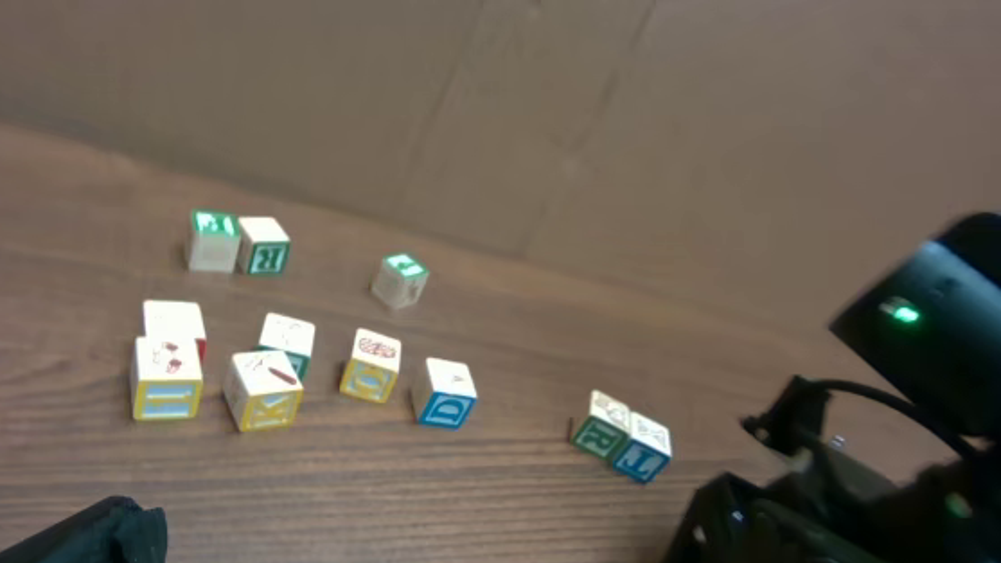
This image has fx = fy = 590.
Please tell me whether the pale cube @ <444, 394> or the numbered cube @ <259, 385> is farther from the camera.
It's the pale cube.

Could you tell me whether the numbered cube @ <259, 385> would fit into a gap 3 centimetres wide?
No.

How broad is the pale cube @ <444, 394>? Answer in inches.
My estimate is 1.6 inches.

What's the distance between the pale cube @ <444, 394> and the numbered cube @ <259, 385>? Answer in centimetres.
They're about 11.3 centimetres apart.

